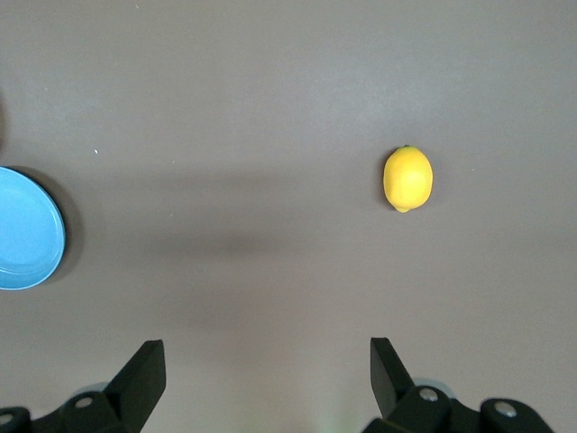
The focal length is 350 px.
Which ways, and how much each, should the gripper shift so its fingertips land on the lemon? (in cm) Answer in JSON. Positive means right and up and forward.
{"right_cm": 16.9, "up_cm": 7.5, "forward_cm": 30.8}
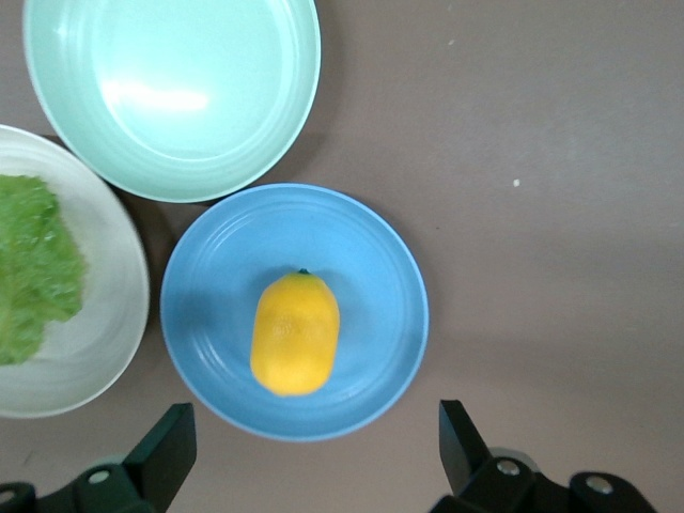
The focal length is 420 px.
Which ways, and how much each, should the gripper shift so its fingertips land on the lemon? (in cm) Answer in JSON. Use signs: + is right and up and forward.
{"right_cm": -1.9, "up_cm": 1.2, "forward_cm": 10.8}
